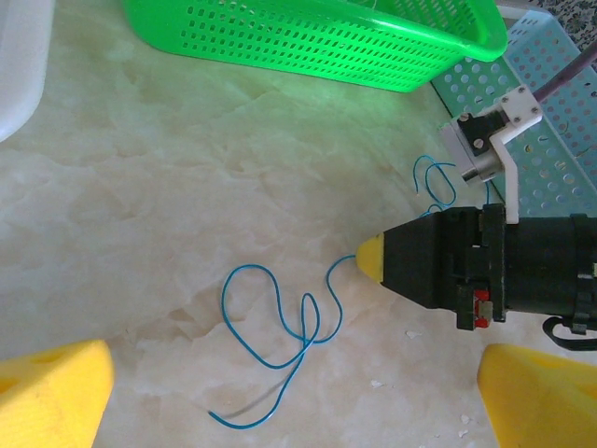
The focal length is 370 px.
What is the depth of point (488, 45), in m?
0.337
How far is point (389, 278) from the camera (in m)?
0.238
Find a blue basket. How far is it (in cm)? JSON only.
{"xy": [554, 154], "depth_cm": 35.1}
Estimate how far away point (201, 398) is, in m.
0.204
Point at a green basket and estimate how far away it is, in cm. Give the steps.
Position in the image: (386, 44)
Edges: (152, 45), (506, 45)
Span in the image = 506 − 152 = 354 px
Actual span ≈ 31.4 cm
Depth = focal length × actual span / span in the image = 370 × 31.4 / 354 = 32.8 cm
